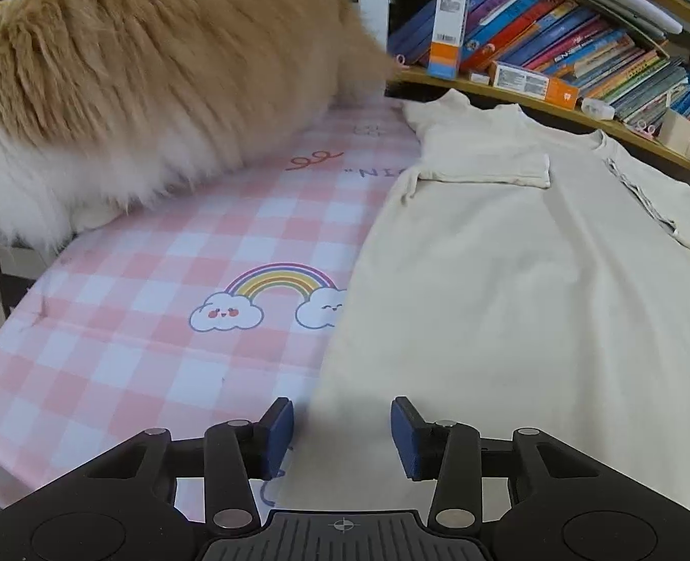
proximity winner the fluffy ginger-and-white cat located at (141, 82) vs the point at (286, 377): point at (286, 377)
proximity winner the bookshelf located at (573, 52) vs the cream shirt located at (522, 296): cream shirt
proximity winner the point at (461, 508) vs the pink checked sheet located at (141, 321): point at (461, 508)
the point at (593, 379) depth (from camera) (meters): 0.19
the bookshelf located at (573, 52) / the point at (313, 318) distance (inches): 24
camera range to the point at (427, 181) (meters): 0.33
